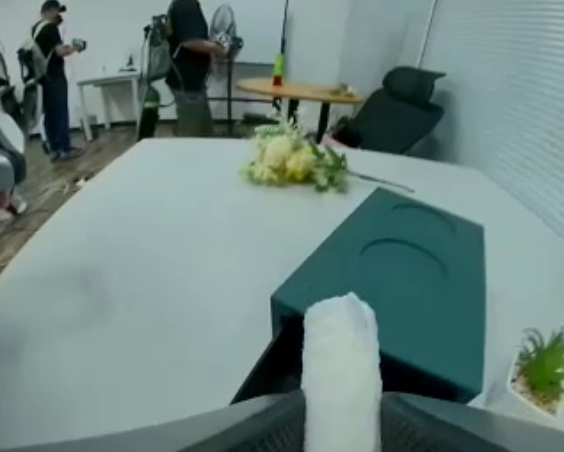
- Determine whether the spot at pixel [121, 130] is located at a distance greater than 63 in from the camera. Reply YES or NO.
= YES.
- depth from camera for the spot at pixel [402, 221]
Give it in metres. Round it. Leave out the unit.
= 0.28
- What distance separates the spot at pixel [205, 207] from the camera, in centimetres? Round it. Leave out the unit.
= 43
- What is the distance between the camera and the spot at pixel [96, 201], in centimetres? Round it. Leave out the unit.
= 44
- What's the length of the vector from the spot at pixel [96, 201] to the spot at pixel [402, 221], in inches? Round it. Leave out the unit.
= 19
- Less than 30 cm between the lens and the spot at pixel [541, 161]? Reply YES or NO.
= NO.
